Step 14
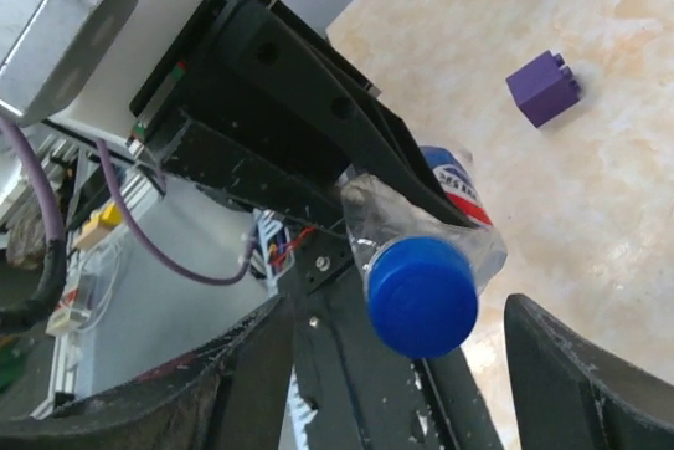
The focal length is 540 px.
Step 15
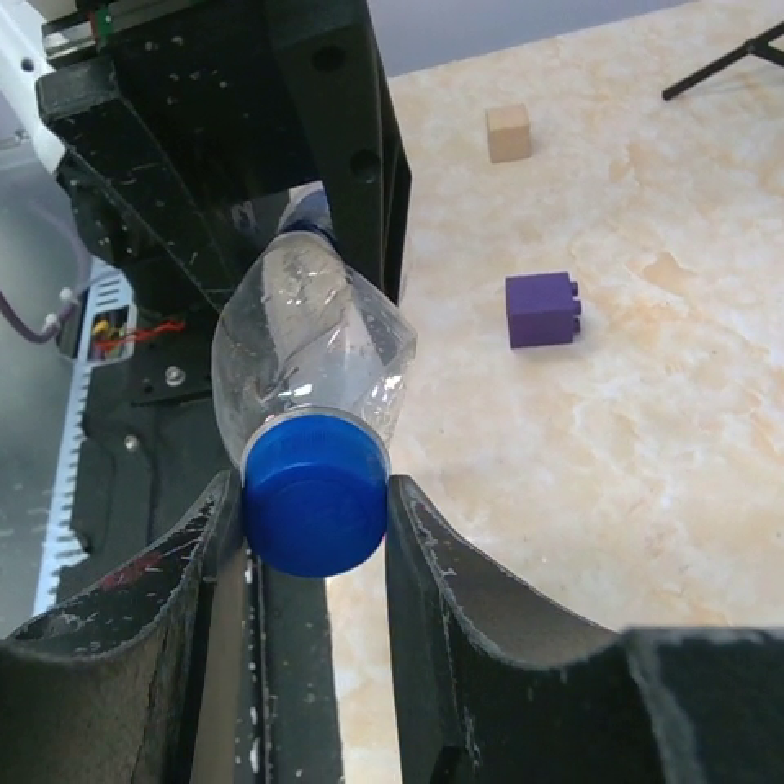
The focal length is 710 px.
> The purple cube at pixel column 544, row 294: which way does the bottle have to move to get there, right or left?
right
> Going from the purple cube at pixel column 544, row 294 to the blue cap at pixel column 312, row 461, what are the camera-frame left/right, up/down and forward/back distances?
12.8 centimeters left, 7.3 centimeters down, 28.9 centimeters back
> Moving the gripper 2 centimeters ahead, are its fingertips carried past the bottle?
no
